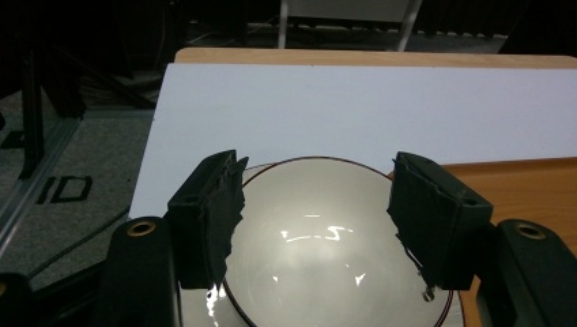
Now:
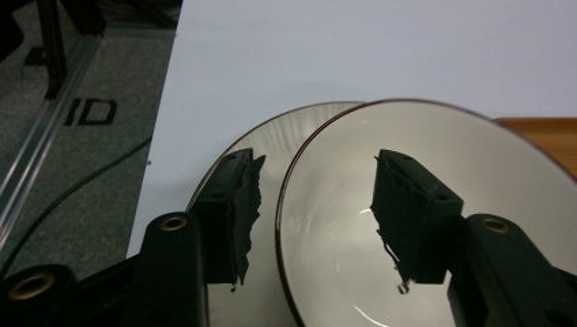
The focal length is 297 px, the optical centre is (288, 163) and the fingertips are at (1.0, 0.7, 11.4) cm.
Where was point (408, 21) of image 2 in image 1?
[345, 98]
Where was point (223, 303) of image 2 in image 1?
[193, 319]
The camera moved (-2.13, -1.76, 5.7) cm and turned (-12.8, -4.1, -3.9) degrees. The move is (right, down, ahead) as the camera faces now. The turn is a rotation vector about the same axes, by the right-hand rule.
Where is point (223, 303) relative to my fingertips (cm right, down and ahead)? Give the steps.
Match in image 1: (193, 319)
Lens distortion: small
With the camera's turn undone = (193, 319) rotated by (12.8, 4.1, 3.9) degrees = (215, 235)
Parallax in y = 235 - 303 = -68 px
Pixels from centre = 235 - 163 = 72 px
Depth = (focal length * move down - pixels from centre * move ahead) / parallax = (297 * (-1.76) - 72 * 5.7) / (-68) = (-522.72 - 410.4) / (-68) = -933.12 / (-68) = 13.7 cm
Right of the camera = (x - centre x) * depth / focal length = (223 - 288) * 13.7 / 297 = -3.0 cm
Down from the camera = (y - centre y) * depth / focal length = (303 - 163) * 13.7 / 297 = 6.5 cm
Offset = (right, down, depth) - fingertips = (-3.0, 6.5, 13.7) - (1.0, 0.7, 11.4) = (-4.0, 5.8, 2.3) cm
Between the fingers? no
